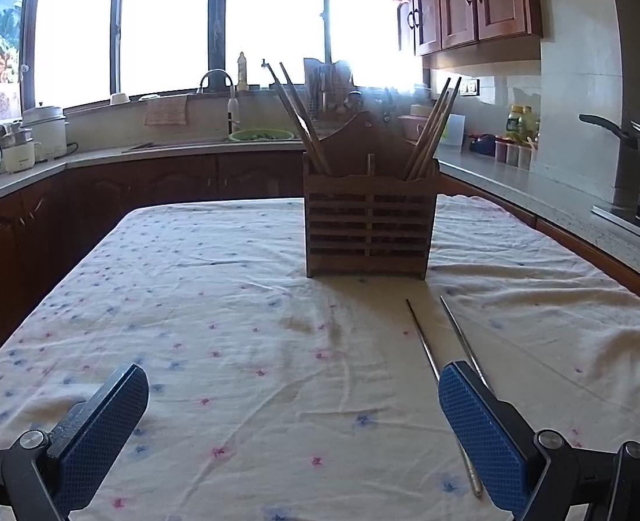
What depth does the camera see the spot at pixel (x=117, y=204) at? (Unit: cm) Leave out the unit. 136.0
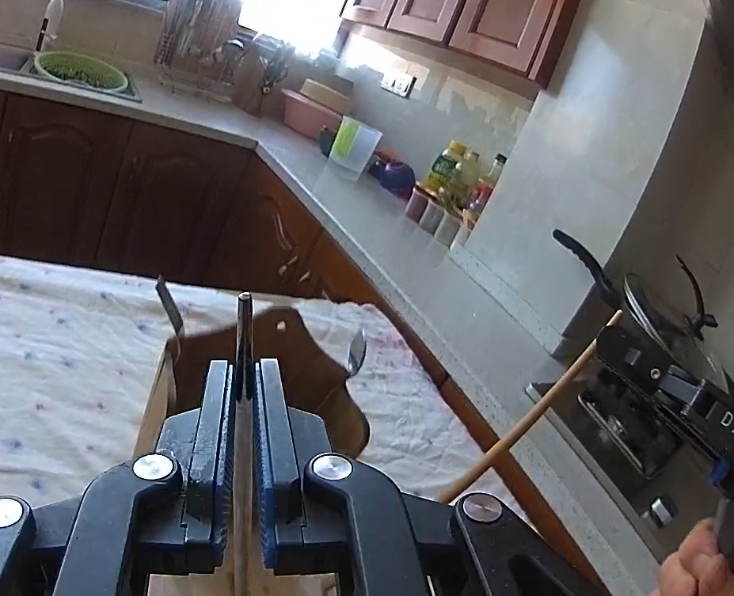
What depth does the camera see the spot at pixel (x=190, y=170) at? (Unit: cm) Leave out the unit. 128.0
